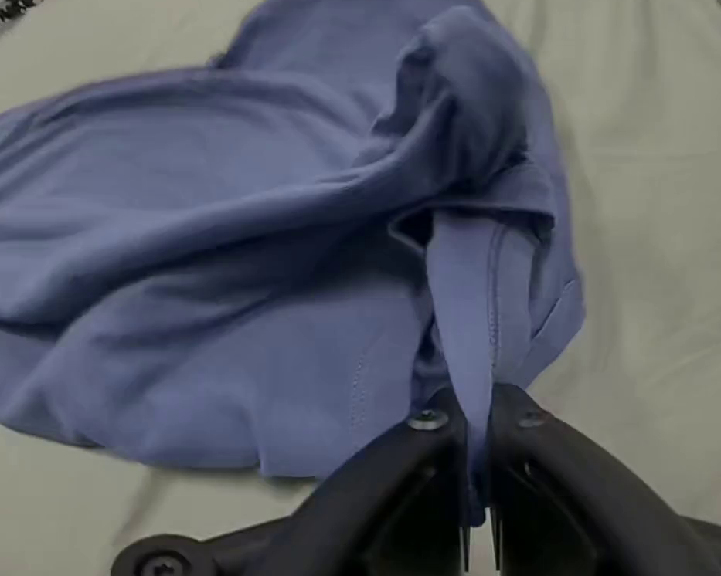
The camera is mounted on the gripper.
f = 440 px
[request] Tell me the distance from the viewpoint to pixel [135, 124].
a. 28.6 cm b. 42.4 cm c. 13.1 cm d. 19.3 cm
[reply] a.
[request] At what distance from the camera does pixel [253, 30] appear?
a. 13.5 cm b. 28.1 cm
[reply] b.
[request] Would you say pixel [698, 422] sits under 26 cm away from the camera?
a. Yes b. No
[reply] a.
